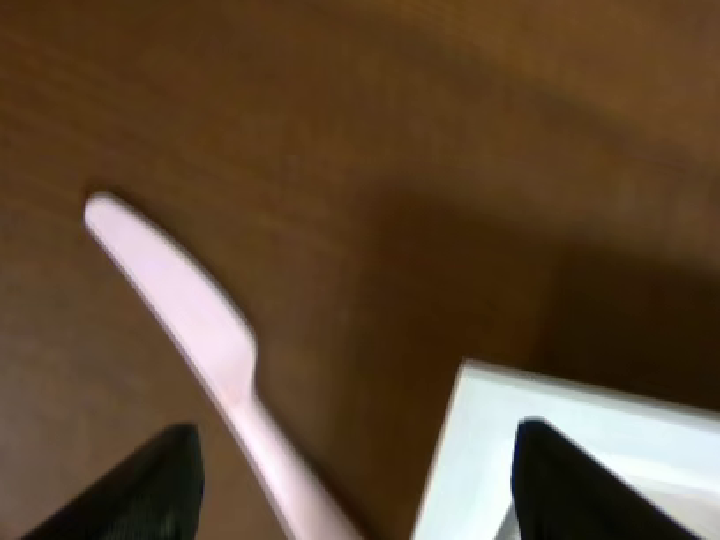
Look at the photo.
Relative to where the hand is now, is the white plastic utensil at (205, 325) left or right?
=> Left
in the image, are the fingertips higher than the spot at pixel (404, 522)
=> Yes
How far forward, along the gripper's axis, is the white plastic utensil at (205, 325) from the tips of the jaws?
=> 4 in
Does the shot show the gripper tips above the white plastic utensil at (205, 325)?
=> No
